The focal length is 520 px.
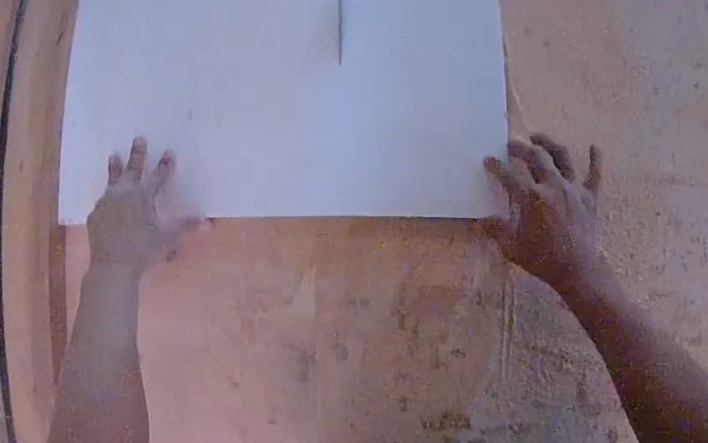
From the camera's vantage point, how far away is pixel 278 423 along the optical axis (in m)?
0.554

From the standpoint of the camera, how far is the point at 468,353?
54.6 centimetres

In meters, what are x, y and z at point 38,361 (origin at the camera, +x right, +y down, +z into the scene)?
(-0.400, 0.162, 0.549)

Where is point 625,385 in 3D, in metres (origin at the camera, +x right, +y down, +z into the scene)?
(0.243, 0.134, 0.395)

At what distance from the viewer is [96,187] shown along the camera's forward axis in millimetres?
568

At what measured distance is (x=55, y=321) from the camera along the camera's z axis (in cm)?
55.5

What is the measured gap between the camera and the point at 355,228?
56.3 centimetres

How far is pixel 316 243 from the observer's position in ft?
1.857

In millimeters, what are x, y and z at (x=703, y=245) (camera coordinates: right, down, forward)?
(429, 9, 529)

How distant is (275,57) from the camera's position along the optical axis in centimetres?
56.5

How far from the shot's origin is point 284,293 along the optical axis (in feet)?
1.854

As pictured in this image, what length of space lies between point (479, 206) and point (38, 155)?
0.541m

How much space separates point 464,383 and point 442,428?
5.7 centimetres

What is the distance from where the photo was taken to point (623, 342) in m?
0.405
